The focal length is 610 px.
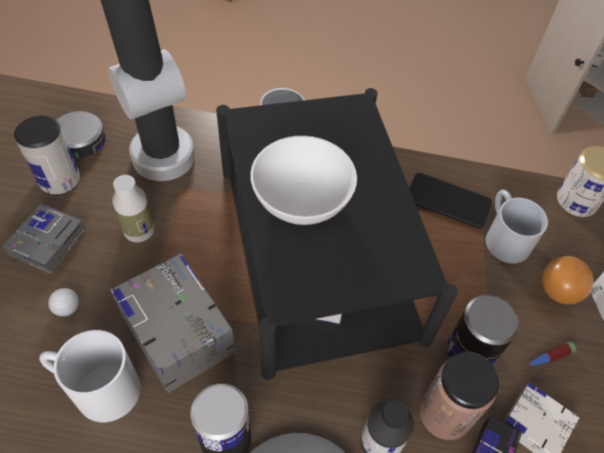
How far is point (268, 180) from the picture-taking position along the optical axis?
0.85 m

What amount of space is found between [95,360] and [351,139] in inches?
18.79

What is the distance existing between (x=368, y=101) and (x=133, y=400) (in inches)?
22.03

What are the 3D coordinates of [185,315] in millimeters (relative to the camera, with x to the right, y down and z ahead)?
(-154, 119, 829)

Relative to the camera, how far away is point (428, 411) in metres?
0.80

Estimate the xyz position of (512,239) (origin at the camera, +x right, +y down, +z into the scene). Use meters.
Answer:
(0.329, 0.020, 0.942)

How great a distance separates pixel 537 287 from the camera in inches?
38.07

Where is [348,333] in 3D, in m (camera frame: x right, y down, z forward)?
(0.068, 0.158, 0.901)

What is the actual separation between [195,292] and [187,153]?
0.30 metres

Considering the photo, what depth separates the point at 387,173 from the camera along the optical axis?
0.89 meters

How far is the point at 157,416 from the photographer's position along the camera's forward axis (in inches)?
32.80

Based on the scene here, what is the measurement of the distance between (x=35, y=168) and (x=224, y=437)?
0.54 m

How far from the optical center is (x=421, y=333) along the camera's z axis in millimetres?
895

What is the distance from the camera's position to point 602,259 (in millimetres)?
1002

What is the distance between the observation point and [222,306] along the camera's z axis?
0.93 metres

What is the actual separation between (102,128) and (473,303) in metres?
0.69

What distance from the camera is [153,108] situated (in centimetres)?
93.6

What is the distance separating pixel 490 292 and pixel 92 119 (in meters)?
0.73
